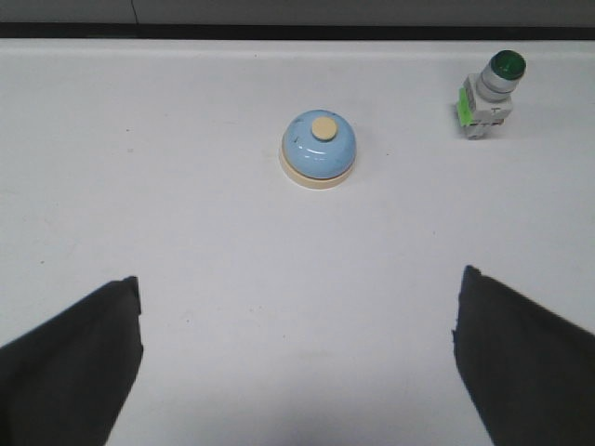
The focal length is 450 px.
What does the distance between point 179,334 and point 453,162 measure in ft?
0.87

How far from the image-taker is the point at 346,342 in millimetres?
327

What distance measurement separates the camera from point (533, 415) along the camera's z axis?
0.249 feet

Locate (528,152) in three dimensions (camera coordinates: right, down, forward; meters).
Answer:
(0.205, -0.044, 0.410)

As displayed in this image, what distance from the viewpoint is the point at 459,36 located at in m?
0.46

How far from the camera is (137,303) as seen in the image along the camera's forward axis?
0.321 ft

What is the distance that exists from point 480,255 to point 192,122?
26.1 centimetres

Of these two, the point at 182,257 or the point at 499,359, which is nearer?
the point at 499,359

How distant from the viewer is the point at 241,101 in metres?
0.41

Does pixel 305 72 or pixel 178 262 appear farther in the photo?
pixel 305 72

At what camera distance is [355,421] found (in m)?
0.31

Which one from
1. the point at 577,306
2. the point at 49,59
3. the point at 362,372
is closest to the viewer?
the point at 362,372

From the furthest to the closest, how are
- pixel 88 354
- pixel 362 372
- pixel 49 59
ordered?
pixel 49 59 > pixel 362 372 > pixel 88 354

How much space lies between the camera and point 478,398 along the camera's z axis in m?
0.09

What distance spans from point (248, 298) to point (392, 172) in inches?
6.37

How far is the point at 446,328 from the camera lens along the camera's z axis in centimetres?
33.8

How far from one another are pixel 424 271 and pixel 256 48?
0.25 m

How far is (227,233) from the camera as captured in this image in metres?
0.35

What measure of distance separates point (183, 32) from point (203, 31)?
1.8 centimetres

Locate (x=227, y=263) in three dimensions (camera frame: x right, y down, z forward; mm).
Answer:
(-53, 46, 343)

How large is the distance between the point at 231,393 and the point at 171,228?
128mm

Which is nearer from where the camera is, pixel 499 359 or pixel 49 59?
pixel 499 359

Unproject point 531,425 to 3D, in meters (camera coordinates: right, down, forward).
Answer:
(0.039, 0.037, 0.076)
